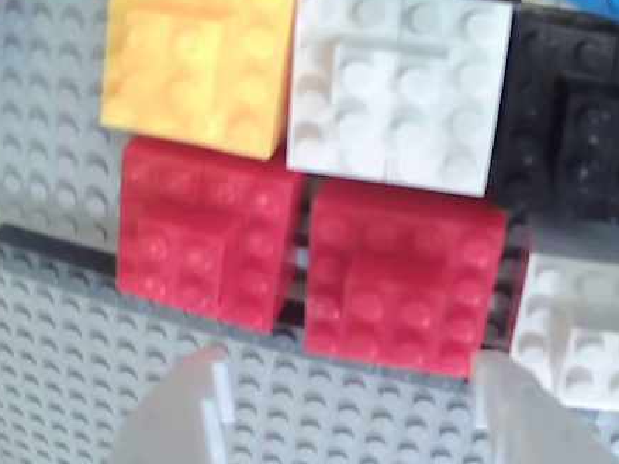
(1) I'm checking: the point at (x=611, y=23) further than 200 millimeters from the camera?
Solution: No.
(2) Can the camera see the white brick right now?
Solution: Yes.
